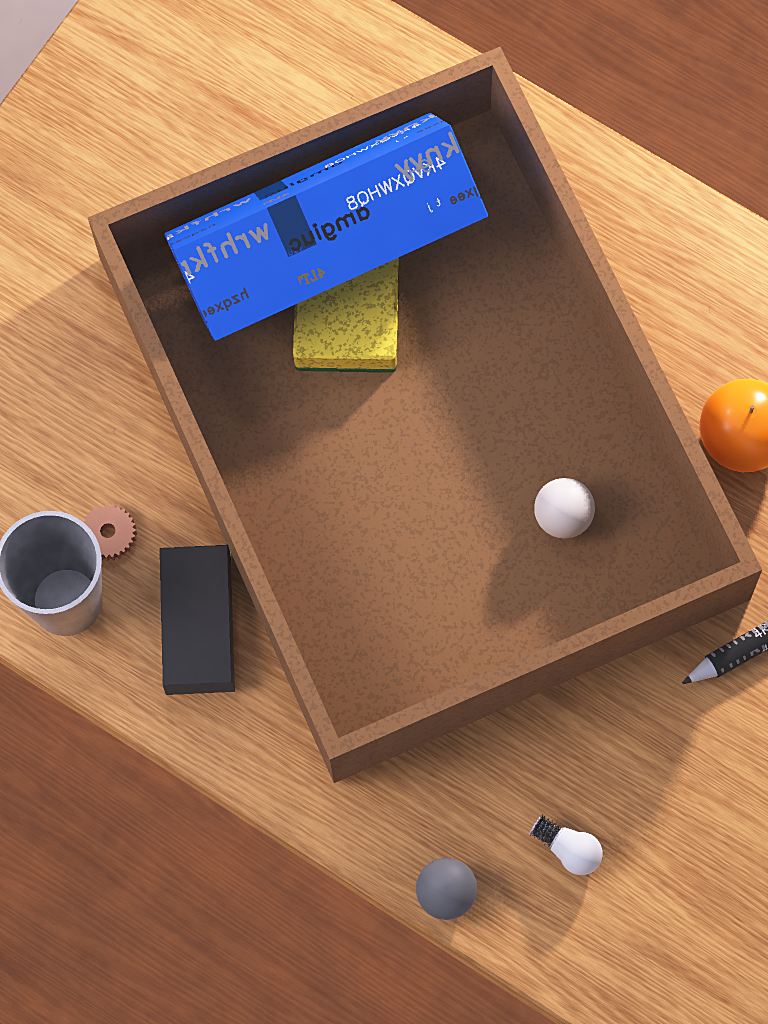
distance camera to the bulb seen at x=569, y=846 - 1.86 m.
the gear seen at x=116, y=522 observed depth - 1.94 m.
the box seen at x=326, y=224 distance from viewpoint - 1.89 m.
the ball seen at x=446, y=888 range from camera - 1.84 m.
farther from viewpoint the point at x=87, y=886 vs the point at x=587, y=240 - The point at x=87, y=886.
